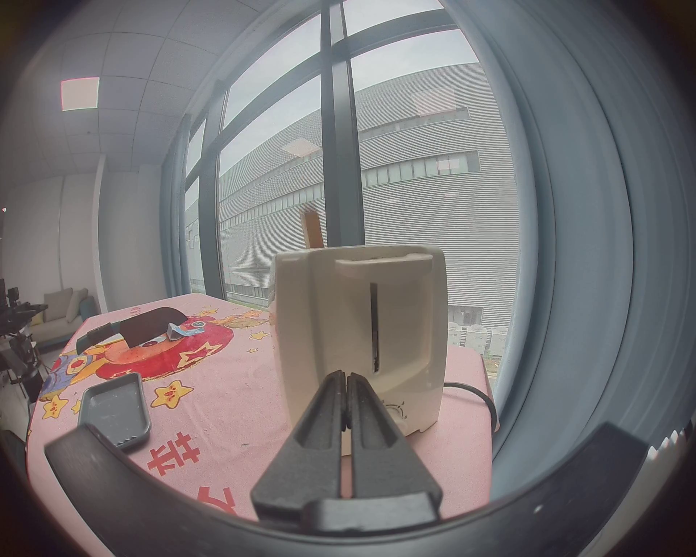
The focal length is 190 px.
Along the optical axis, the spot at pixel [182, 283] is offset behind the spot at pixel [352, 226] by 1022mm.
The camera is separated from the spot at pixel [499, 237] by 429mm.
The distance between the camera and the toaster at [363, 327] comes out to 108mm.
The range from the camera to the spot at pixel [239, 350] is 289mm.
